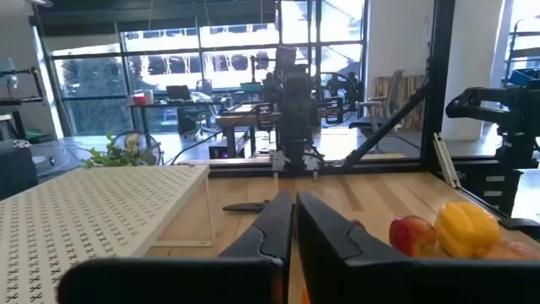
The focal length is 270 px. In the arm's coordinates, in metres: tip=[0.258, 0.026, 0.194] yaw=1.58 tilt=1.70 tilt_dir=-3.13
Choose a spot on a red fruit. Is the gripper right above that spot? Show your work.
Red fruit: at (413, 233)
Going straight down, the gripper lands: below the image
Gap right in the image ≈ 0.175 m
Gap up in the image ≈ 0.239 m
Image right, in the arm's axes = (cos(yaw), sin(yaw)) = (cos(1.58), sin(1.58)) = (-0.009, 1.000)
Image up, in the arm's axes = (-sin(yaw), cos(yaw)) = (-1.000, -0.009)
Move = gap right · image right + gap up · image up = 0.175 · (-0.009, 1.000) + 0.239 · (-1.000, -0.009) = (-0.241, 0.173) m
Target = tip + move = (0.258, 0.026) + (-0.241, 0.173) = (0.017, 0.199) m
Distance to move = √((-0.241)² + 0.173²) = 0.297 m
Lined up (within 0.02 m)? 0.297 ≥ 0.02, so no
